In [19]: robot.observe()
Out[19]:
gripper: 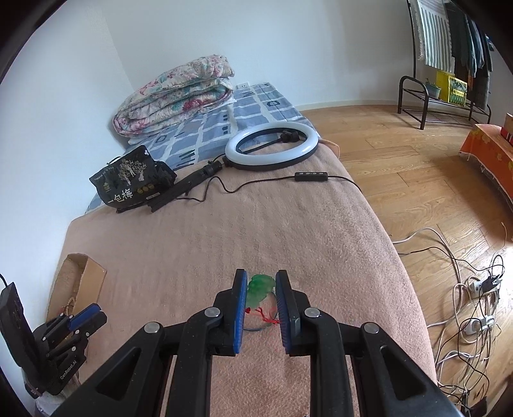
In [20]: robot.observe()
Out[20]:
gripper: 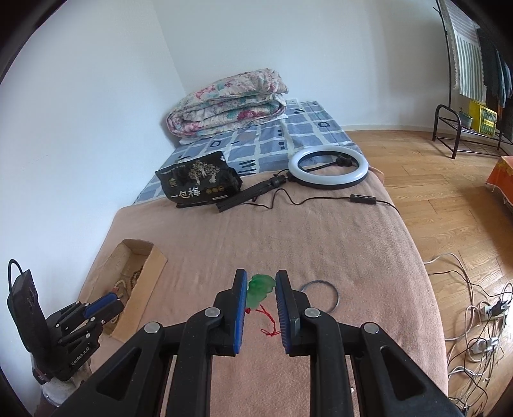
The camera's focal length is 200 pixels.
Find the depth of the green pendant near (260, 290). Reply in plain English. Depth: 12.0 cm.
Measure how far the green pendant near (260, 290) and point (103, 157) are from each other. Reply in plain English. 90.7 cm or so.
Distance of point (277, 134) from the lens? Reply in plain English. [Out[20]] I'd estimate 89.2 cm.
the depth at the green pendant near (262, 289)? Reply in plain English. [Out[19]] 11.6 cm, roughly.
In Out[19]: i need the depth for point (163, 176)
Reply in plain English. It's about 44.2 cm away.
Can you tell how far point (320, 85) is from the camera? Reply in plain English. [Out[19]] It's roughly 126.2 cm from the lens.
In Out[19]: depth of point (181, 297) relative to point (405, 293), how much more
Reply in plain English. 7.4 cm more distance.
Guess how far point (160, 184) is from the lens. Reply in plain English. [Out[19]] Maybe 43.9 cm.
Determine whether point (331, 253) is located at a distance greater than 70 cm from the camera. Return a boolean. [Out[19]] False
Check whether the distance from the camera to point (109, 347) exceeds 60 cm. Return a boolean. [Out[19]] False
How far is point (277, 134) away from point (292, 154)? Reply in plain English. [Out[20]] Just about 25.4 cm.
